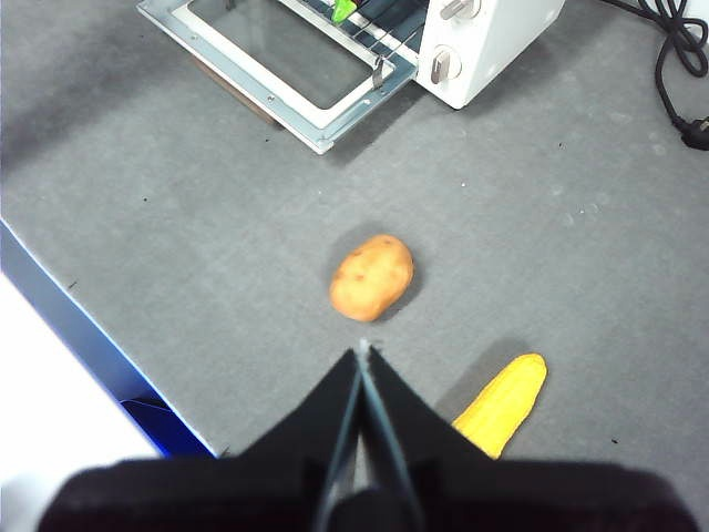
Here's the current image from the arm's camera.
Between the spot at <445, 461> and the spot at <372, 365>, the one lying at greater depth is the spot at <372, 365>.
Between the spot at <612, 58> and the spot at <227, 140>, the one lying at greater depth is the spot at <612, 58>.
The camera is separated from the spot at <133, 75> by 58 centimeters.
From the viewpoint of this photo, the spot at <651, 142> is 60 centimeters away.
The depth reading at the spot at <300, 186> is 54 centimeters.
